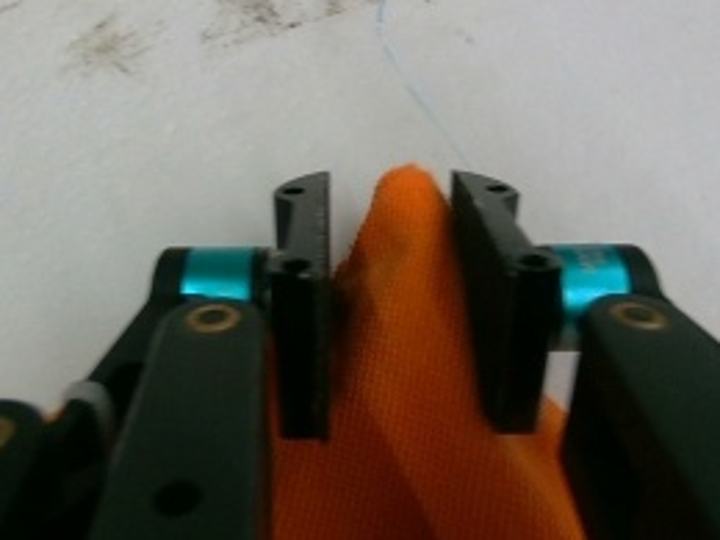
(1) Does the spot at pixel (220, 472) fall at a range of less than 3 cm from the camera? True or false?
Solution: false
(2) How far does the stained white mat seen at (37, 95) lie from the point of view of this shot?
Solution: Depth: 13.4 cm.
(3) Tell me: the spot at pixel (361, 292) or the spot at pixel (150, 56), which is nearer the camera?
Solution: The spot at pixel (361, 292) is closest.
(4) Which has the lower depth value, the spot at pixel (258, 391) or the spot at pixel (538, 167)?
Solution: The spot at pixel (258, 391).
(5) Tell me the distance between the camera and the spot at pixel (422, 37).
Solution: 13.9 cm or so.
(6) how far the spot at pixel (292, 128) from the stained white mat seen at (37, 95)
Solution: It's about 6.0 cm.
